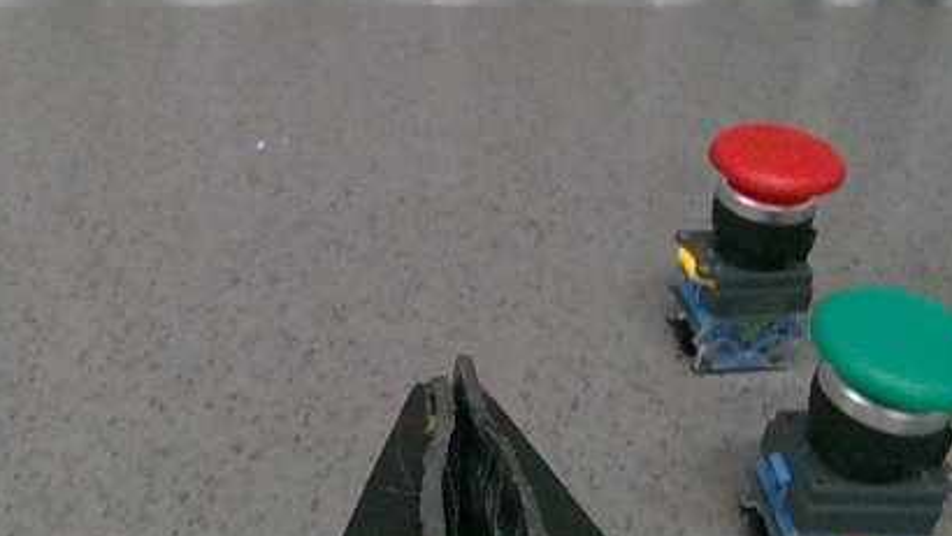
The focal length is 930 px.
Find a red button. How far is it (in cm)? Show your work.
Location: (774, 163)
Edge pixels: (716, 164), (844, 164)
Size in pixels = 844 - 716 = 128 px
Real size ~ 3.6 cm
Distance from the camera = focal length * real size / size in pixels = 930 * 3.6 / 128 = 26.2 cm
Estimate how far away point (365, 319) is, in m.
0.329
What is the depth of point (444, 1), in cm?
59.9
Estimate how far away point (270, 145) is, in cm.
44.5
